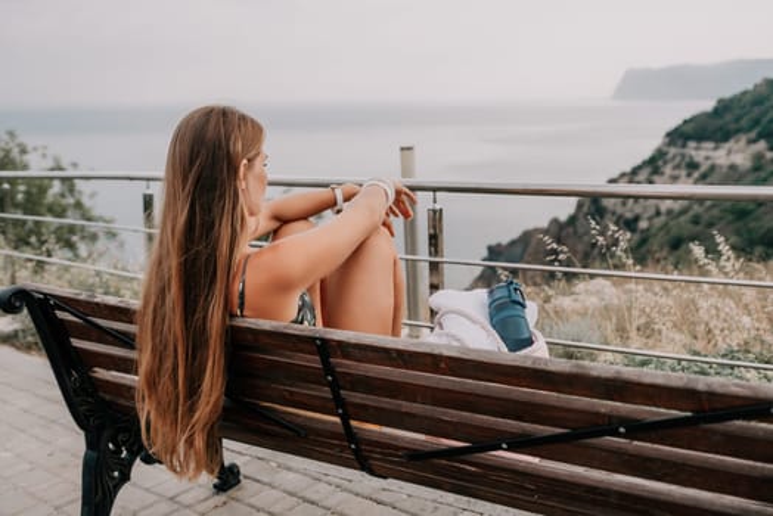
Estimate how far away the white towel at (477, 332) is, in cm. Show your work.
Edge pixels: (424, 337), (549, 353)
Physical span ≈ 39.7 cm
Span in the image = √((549 - 424)² + (353 - 337)²) = 126 px
Focal length ≈ 780 px
Distance = focal length × physical span / span in the image = 780 × 39.7 / 126 = 245.8 cm
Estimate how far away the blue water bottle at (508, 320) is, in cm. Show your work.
Edge pixels: (503, 280), (518, 352)
Physical span ≈ 22.8 cm
Span in the image = √((518 - 503)² + (352 - 280)²) = 74 px
Distance = focal length × physical span / span in the image = 780 × 22.8 / 74 = 240.3 cm
